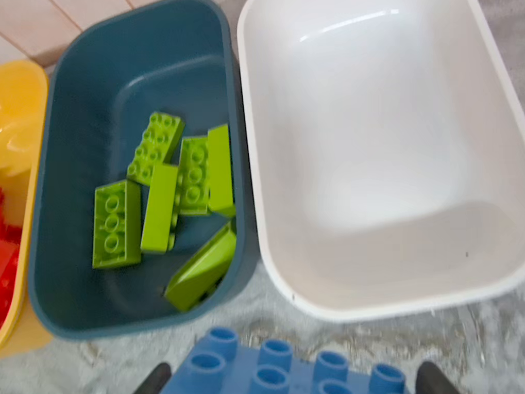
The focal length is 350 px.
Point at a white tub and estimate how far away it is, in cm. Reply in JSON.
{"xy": [402, 186], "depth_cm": 27.0}
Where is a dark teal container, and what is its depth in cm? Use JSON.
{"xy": [151, 60], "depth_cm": 34.4}
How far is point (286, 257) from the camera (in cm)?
22.7
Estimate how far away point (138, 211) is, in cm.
30.3
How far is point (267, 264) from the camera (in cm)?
20.8
